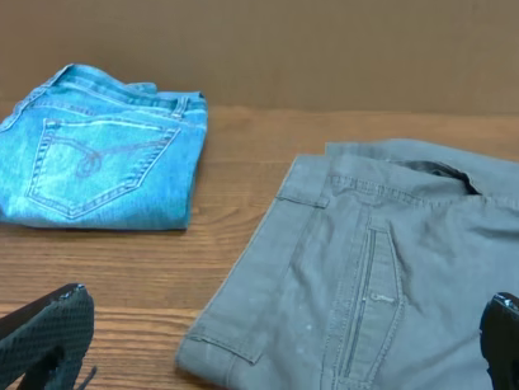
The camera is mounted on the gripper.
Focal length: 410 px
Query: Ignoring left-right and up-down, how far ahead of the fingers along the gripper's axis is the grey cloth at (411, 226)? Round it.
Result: 10 inches
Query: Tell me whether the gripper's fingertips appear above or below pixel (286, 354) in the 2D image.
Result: above
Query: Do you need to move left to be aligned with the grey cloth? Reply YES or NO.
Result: NO
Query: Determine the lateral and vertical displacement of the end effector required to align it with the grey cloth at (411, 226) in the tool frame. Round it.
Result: right: 4 inches and down: 6 inches
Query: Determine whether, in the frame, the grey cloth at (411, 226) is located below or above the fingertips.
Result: above
